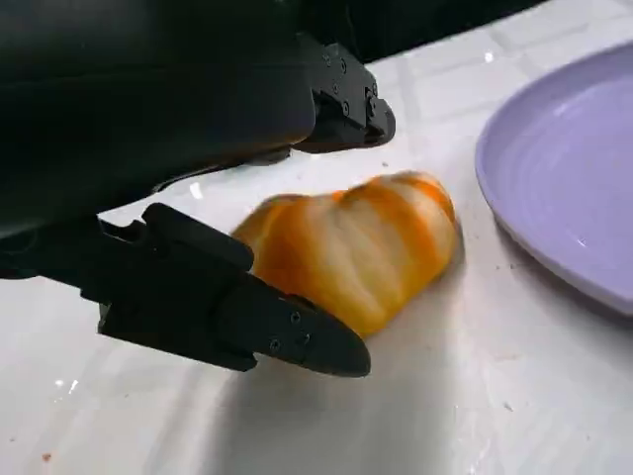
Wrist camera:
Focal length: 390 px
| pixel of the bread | (351, 251) |
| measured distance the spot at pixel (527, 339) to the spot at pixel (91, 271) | 136 mm |
